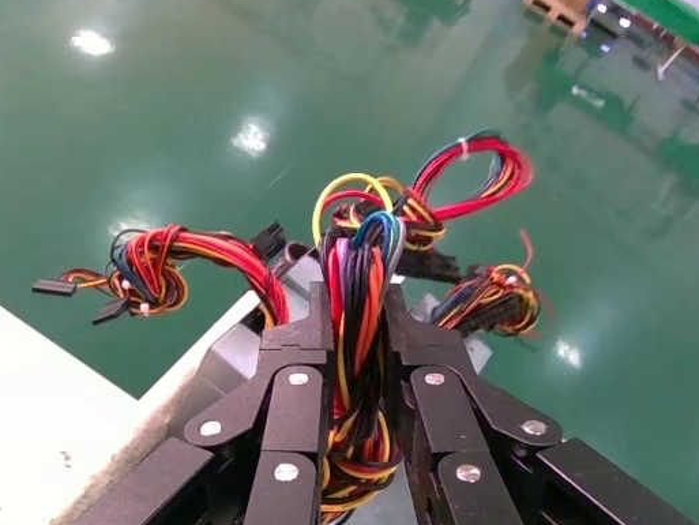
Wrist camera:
### What's the distance from my viewpoint to the spot at 540,86?
3.75 meters

### Where along the depth axis is the spot at 203,63, counting from the camera?
2.41 meters

### Which is further into the scene, the spot at 593,102 or the spot at 305,25?
the spot at 593,102

### How far is the spot at 51,14 from me, looking through this camera?
2.20 meters

### How distant is the spot at 593,102 from the spot at 305,25?
2.01 meters

